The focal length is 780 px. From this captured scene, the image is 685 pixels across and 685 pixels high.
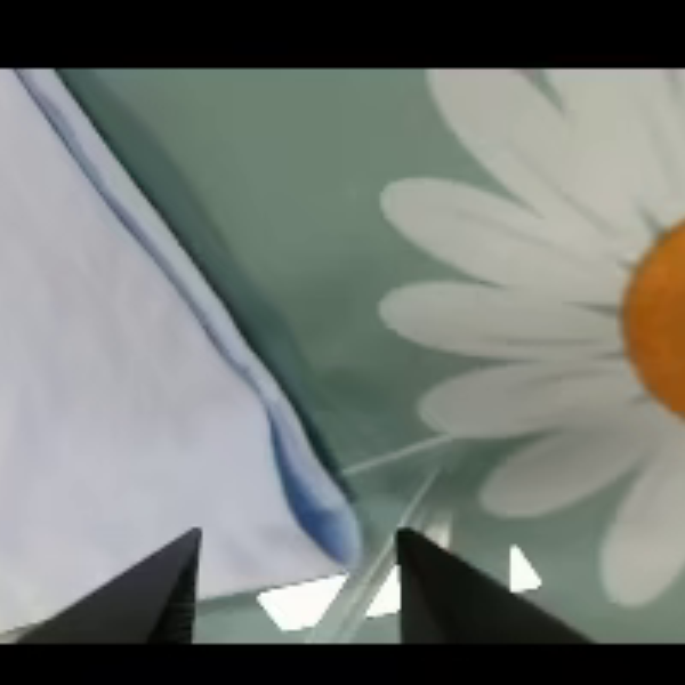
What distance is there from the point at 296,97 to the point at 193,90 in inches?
0.84

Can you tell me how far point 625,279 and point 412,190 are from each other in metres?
0.039

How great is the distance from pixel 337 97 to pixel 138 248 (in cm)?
5.9

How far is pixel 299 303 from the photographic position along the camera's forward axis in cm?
16.3

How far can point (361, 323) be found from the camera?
0.160 m

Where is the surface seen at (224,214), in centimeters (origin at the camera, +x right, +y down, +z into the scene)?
(-2.4, -2.6, 15.9)

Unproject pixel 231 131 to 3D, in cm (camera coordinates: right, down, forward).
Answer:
(-2.1, -4.0, 15.0)

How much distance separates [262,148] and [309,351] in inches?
1.70

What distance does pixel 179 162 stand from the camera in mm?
158

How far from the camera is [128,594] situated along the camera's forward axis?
0.145 meters

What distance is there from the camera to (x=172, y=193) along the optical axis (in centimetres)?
16.2

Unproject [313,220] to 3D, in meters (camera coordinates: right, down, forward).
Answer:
(-0.006, -0.023, 0.152)

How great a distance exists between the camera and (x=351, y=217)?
14.9 centimetres

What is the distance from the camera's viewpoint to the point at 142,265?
0.572ft

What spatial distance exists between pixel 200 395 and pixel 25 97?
0.245 ft

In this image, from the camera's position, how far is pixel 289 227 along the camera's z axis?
155 millimetres

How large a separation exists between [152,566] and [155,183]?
80 mm

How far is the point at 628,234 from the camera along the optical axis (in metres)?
0.130
